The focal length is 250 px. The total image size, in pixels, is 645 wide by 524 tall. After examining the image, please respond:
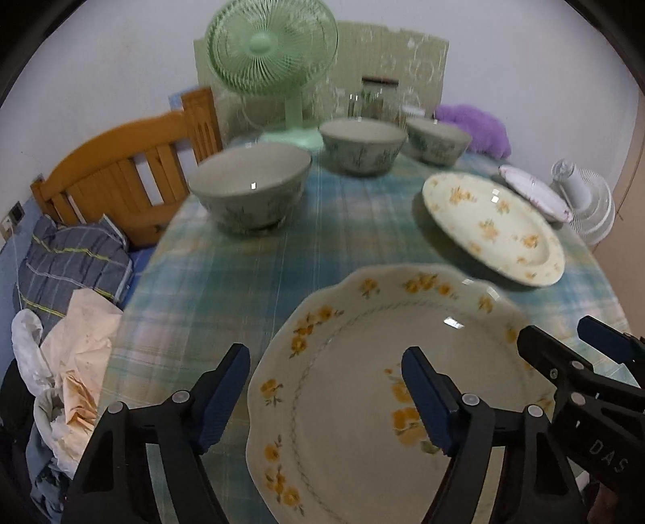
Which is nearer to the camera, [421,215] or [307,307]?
[307,307]

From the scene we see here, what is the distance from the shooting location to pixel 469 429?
0.055 m

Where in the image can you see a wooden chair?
[121, 177]

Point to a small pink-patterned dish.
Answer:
[532,193]

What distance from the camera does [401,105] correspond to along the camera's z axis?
1.542 feet

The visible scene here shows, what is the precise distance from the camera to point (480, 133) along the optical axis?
0.421 meters

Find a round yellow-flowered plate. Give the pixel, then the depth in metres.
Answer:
(492,226), 0.262 metres

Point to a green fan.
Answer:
[274, 48]

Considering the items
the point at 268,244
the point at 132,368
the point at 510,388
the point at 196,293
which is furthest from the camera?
the point at 268,244

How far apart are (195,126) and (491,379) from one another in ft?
2.274

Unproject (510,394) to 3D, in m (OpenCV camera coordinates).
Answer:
(0.136, 0.083, 0.130)

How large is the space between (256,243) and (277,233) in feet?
0.083

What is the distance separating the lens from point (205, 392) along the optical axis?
73 mm

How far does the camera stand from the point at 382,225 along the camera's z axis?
26.2 cm

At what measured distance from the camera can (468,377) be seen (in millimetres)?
147

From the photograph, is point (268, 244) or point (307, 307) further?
point (268, 244)

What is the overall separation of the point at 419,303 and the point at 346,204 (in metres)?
0.160

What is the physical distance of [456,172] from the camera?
0.371 metres

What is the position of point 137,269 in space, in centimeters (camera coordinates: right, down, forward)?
(-58.3, -3.6, 61.2)

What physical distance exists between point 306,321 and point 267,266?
9.0 centimetres

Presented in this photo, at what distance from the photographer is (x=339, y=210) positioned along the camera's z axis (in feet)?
0.917
